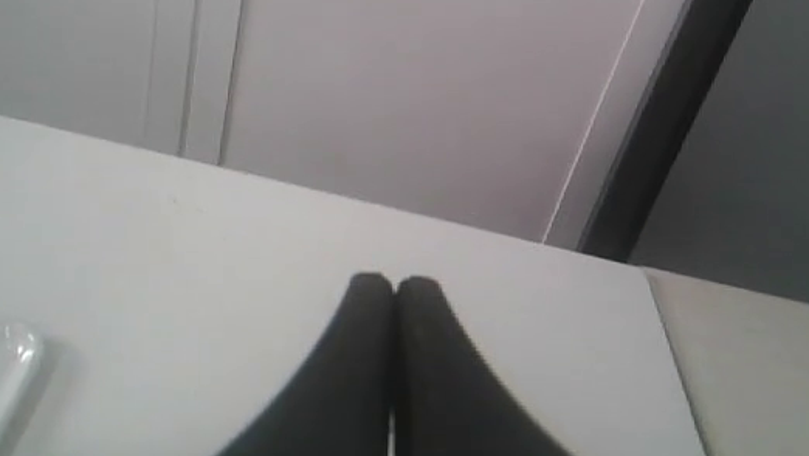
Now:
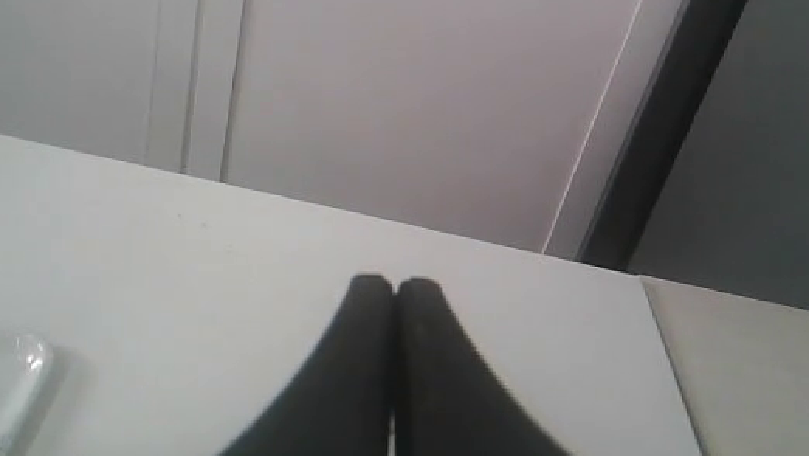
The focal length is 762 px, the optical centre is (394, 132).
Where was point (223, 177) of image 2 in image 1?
[222, 160]
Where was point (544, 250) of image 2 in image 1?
[545, 240]
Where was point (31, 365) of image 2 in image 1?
[21, 356]
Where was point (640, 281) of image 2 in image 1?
[644, 273]
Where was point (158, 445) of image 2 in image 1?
[151, 440]
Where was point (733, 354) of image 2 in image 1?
[737, 349]
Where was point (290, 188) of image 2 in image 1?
[289, 174]
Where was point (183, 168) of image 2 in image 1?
[181, 150]
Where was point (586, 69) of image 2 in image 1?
[590, 56]
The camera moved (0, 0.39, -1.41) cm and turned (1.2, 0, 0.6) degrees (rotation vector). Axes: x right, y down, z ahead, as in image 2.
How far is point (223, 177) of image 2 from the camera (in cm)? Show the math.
Same point in image 1: (222, 160)
Lens distortion: small
Without the rotation = (222, 160) rotated by (-1.2, 0, -0.6) degrees = (222, 178)
Shift in x = 222 - 223 = -1 px, too small to triangulate
Depth by eye ≈ 127.5 cm
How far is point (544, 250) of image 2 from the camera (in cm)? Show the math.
Same point in image 1: (545, 240)
Lens distortion: small
Without the rotation = (545, 240) rotated by (-1.2, 0, -0.6) degrees = (547, 255)
Shift in y = 255 - 250 = 5 px, too small to triangulate
Depth by eye ≈ 127.4 cm
